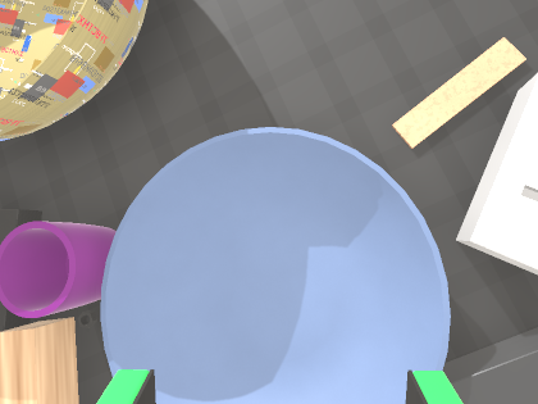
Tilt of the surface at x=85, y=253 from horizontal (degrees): 90
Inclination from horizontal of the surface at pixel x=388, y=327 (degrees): 34
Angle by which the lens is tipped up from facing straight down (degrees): 14
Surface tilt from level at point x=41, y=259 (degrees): 88
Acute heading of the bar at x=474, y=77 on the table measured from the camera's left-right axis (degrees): 37
